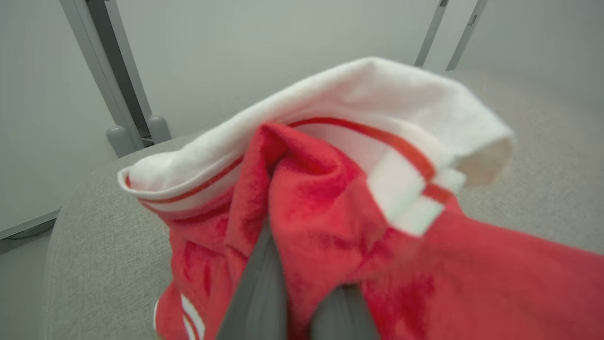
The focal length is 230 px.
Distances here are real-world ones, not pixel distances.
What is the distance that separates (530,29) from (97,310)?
4.076 ft

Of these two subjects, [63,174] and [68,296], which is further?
[63,174]

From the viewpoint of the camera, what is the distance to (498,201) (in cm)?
23.5

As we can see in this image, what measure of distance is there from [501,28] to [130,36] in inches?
46.60

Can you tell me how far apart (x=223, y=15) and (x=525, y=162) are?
61.3 cm

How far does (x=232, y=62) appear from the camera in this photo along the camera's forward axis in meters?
0.579

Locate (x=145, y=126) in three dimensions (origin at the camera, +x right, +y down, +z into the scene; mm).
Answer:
(-369, -101, 545)

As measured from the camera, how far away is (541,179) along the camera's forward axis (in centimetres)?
27.2

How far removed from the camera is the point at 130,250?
0.180 meters

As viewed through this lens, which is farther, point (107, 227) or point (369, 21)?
point (369, 21)

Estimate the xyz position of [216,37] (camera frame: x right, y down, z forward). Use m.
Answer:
(-0.189, -0.301, 0.521)

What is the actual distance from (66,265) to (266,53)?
59.8 centimetres

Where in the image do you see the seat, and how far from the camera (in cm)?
(95, 246), 18.8 cm

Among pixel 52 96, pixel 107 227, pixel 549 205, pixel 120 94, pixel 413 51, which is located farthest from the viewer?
pixel 413 51

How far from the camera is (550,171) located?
0.286m

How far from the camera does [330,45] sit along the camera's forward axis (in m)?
0.730

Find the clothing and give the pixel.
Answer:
(330, 213)

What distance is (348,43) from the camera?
0.769m

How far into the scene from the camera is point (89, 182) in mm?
253
